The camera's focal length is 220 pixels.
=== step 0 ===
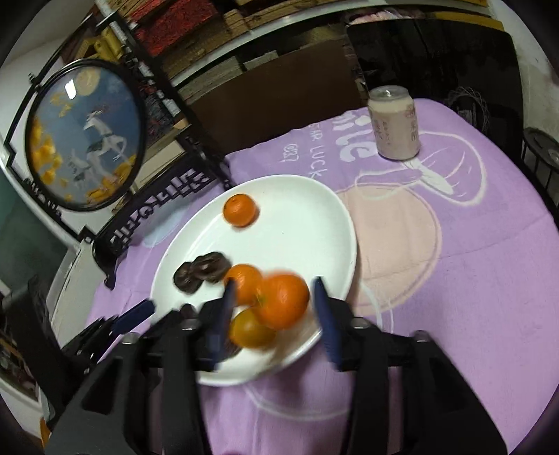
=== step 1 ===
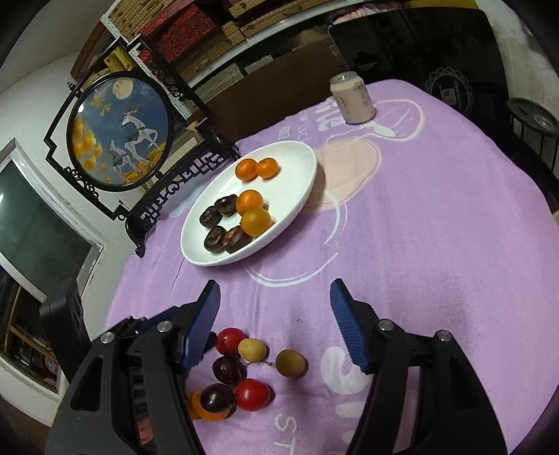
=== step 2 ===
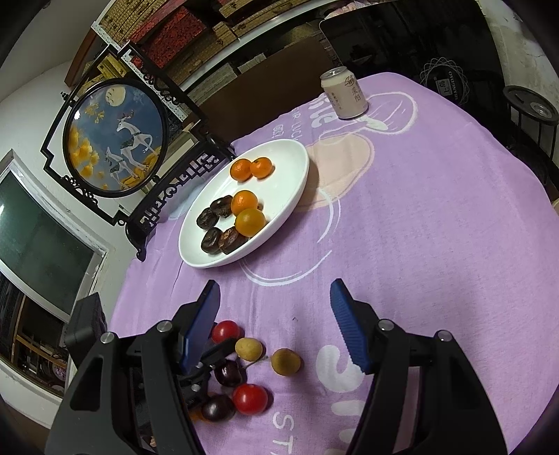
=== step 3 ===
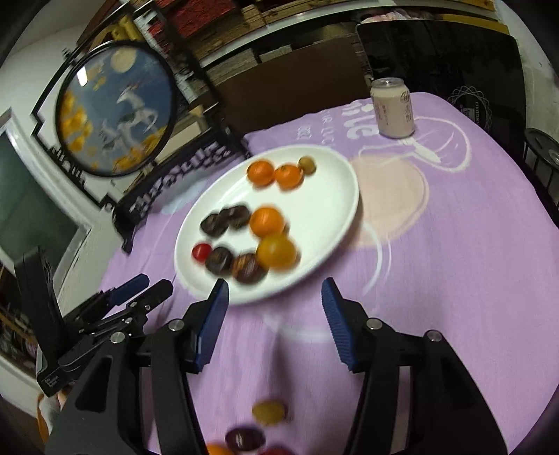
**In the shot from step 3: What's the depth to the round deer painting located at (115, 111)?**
29.3 centimeters

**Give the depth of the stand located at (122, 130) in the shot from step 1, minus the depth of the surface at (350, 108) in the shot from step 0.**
-44.2 centimeters

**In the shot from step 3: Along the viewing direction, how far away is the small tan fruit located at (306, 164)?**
28.5 centimeters

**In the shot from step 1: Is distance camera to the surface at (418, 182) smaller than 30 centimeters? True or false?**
True

